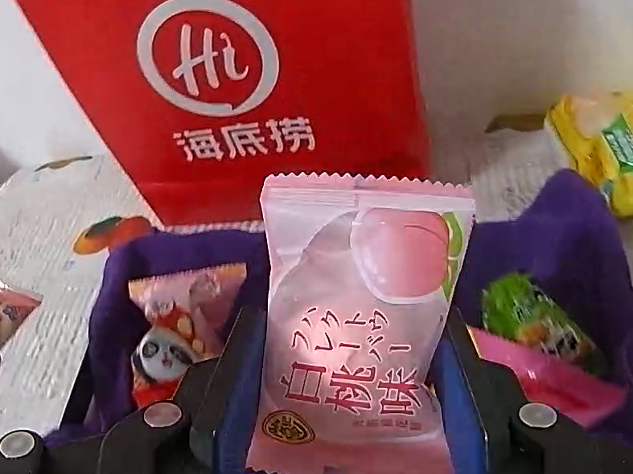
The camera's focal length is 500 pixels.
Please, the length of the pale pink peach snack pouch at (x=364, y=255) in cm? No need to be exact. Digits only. 6
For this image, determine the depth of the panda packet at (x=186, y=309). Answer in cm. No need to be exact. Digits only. 26
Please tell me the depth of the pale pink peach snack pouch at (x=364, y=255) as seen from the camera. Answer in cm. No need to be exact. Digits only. 11
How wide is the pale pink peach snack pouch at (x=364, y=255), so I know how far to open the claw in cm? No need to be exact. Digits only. 4
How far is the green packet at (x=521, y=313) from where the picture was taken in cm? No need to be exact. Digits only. 23
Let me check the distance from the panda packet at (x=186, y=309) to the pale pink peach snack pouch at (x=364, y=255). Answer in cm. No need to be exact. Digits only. 18
